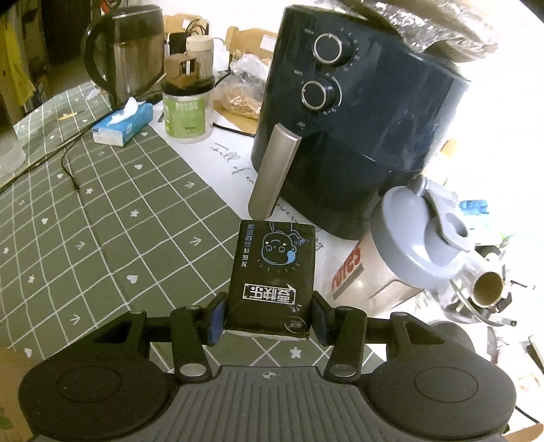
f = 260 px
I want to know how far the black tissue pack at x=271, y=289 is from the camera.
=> about 137 millimeters
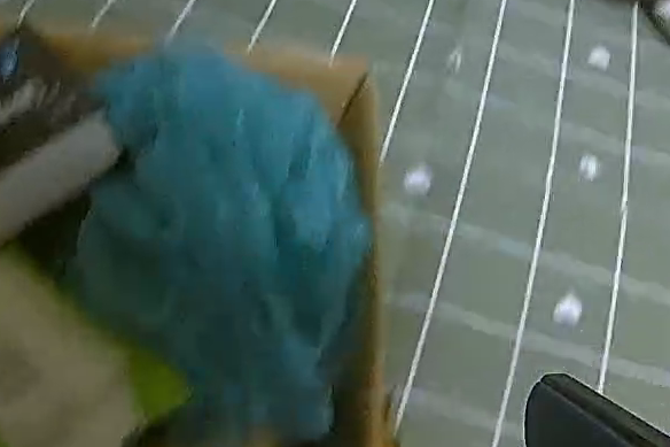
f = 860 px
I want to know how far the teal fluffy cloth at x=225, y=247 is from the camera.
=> about 213 millimeters
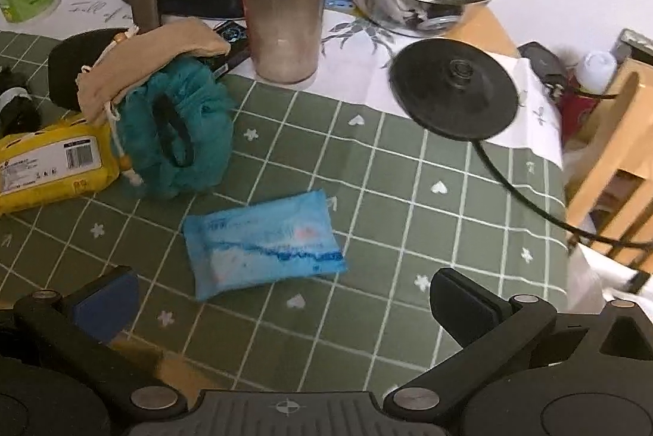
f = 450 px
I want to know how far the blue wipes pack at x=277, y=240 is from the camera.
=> about 351 millimeters
